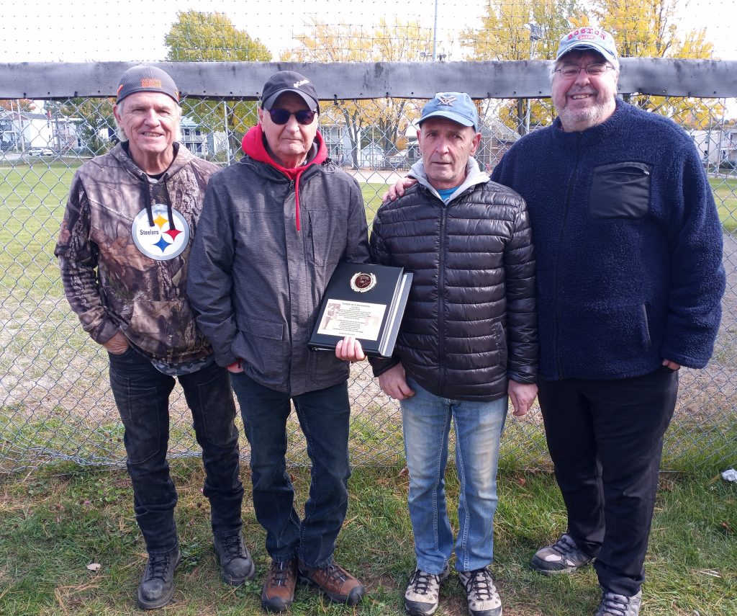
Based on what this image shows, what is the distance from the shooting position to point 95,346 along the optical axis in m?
5.79

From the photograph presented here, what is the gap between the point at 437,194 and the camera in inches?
89.2

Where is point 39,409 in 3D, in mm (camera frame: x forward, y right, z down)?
(4207, -2302, 709)

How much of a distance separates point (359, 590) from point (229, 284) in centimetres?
145

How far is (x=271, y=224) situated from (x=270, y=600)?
5.28ft

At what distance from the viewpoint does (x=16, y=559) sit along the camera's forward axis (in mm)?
2922

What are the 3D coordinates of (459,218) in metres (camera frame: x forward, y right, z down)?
(2.24, 0.34, -0.33)

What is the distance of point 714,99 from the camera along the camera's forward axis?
109 inches

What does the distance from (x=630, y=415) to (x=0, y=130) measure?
3192mm

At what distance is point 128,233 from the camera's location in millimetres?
2350

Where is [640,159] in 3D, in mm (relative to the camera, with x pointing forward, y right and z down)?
(2217, 1001, -546)

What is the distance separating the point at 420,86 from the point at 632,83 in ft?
3.16

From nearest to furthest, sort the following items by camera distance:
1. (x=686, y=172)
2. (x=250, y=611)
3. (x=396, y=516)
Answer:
1. (x=686, y=172)
2. (x=250, y=611)
3. (x=396, y=516)

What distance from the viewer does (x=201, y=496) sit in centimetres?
335

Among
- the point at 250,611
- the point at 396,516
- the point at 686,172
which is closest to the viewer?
the point at 686,172

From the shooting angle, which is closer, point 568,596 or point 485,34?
point 568,596

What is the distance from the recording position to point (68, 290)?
2.41 metres

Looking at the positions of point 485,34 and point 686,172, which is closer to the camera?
point 686,172

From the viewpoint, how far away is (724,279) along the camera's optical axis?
2277 mm

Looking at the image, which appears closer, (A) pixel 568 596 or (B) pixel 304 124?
(B) pixel 304 124

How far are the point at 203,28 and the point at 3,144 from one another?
1.19 m

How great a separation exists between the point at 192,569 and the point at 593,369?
2053 millimetres

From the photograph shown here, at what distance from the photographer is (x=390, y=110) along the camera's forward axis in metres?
2.87
